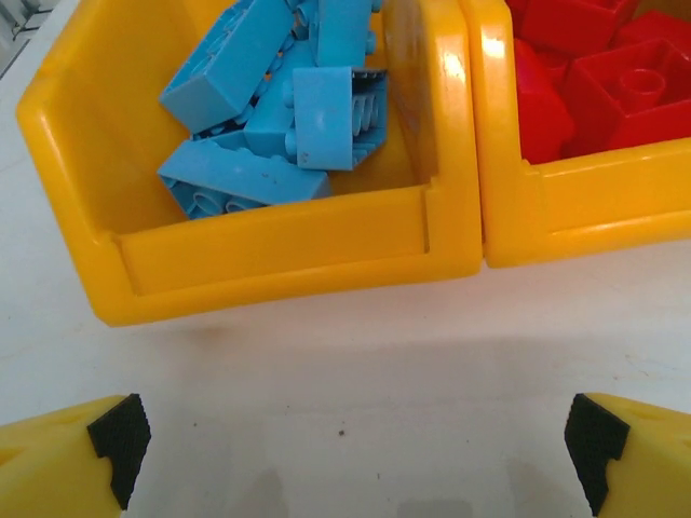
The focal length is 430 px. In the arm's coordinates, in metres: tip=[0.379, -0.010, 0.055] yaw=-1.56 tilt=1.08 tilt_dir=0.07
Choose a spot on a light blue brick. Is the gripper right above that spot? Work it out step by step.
Light blue brick: at (339, 101)
Where the gripper would land: (369, 454)
Offset right in the picture ≈ 0.000 m
Offset up in the picture ≈ 0.087 m
Picture right, in the arm's axes = (cos(yaw), sin(yaw)) = (cos(-1.56), sin(-1.56)) = (0.011, -1.000)
Picture up, in the arm's axes = (-sin(yaw), cos(yaw)) = (1.000, 0.011)
Move = offset right × picture right + offset up × picture up = 0.000 × (0.011, -1.000) + 0.087 × (1.000, 0.011) = (0.087, 0.001) m
Goal = tip + move = (0.379, -0.010) + (0.087, 0.001) = (0.466, -0.009) m
Length of the move = √(0.087² + 0.001²) = 0.087 m
Lined up (within 0.02 m)? 0.087 ≥ 0.02, so no
